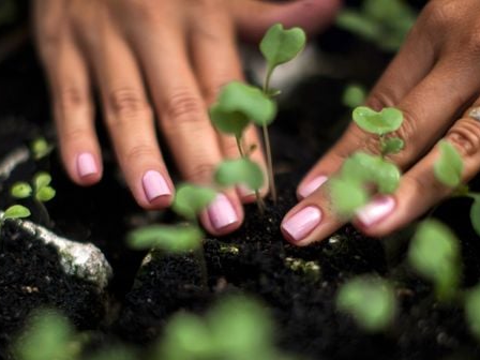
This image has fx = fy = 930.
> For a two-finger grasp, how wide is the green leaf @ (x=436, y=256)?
1.5 cm
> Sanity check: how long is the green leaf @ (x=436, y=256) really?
2.3 cm
